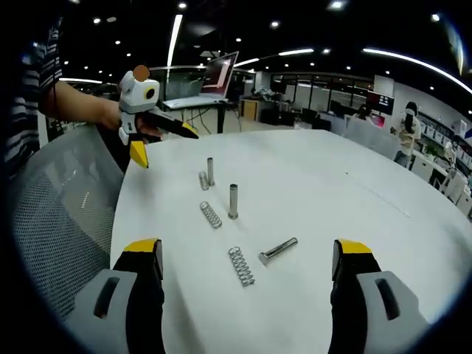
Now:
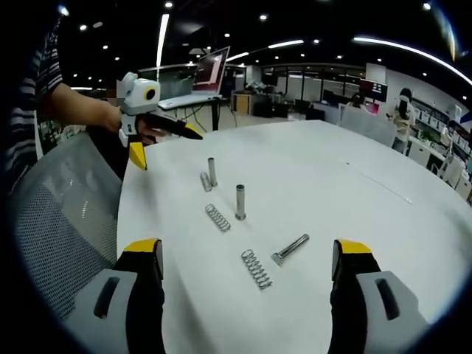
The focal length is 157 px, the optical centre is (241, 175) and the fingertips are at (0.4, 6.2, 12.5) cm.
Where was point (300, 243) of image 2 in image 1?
[287, 245]
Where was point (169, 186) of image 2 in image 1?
[168, 184]
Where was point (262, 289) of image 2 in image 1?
[244, 286]
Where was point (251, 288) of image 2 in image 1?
[236, 286]
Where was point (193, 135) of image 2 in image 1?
[190, 134]
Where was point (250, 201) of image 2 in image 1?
[244, 203]
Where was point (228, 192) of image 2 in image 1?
[224, 191]
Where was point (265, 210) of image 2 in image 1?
[257, 212]
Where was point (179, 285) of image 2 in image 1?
[174, 282]
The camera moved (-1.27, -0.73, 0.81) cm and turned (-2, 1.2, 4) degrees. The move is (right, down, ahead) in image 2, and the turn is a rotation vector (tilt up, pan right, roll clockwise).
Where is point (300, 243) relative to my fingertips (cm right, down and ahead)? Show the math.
Same point in image 1: (287, 245)
Lens distortion: large, but it has little effect on this depth
Corrected for the turn = (287, 245) rotated by (2, -1.2, -4) degrees = (287, 235)
Parallax in x = 287 - 300 = -13 px
Pixels from centre = 287 - 241 = 46 px
Depth = (focal length · move right - pixels from centre · move ahead) / parallax = (157 · (-1.27) - 46 · 0.81) / (-13) = (-199.39 - 37.26) / (-13) = -236.65 / (-13) = 18.2 cm
Right of the camera ≈ 7.7 cm
Down from the camera ≈ 9.0 cm
From the fingertips = (right, down, depth) - fingertips = (7.7, 9.0, 18.2) - (0.4, 6.2, 12.5) = (7.3, 2.8, 5.7) cm
Between the fingers? no
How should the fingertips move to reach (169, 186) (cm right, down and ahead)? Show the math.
Same point in image 1: (168, 184)
Lens distortion: small
Corrected for the turn = (168, 184) rotated by (2, -1.2, -4) degrees = (165, 184)
Parallax in x = 165 - 169 = -4 px, too small to triangulate
Estimated depth ≈ 30.6 cm
Right of the camera ≈ -15.1 cm
Down from the camera ≈ 2.5 cm
From the fingertips = (right, down, depth) - fingertips = (-15.1, 2.5, 30.6) - (0.4, 6.2, 12.5) = (-15.5, -3.7, 18.1) cm
Between the fingers? no
